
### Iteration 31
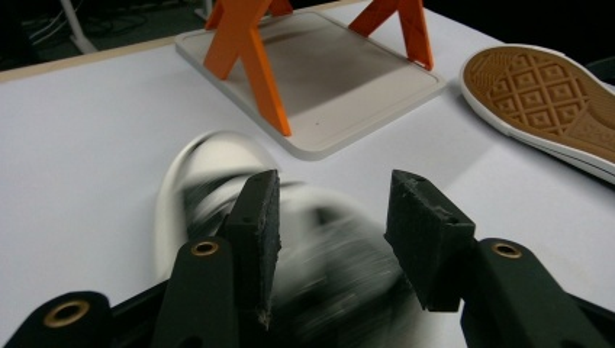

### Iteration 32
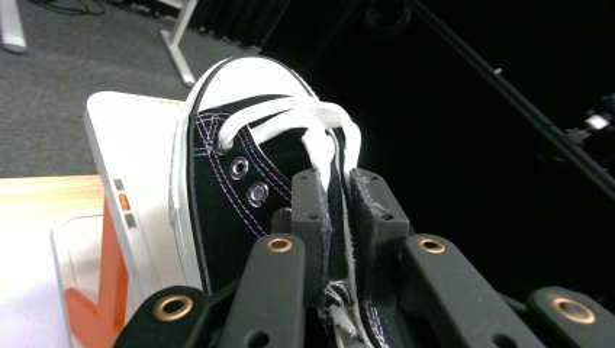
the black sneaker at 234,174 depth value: 0.109 m
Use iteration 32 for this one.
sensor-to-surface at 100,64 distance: 1.452 m
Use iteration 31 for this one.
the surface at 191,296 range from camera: 0.054 m
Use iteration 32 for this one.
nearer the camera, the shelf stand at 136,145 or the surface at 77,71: The shelf stand at 136,145
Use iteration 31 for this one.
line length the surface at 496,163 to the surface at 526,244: 0.093 m
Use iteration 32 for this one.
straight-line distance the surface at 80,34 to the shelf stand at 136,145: 1.737 m
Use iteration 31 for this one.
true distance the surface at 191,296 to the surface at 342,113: 0.282 m
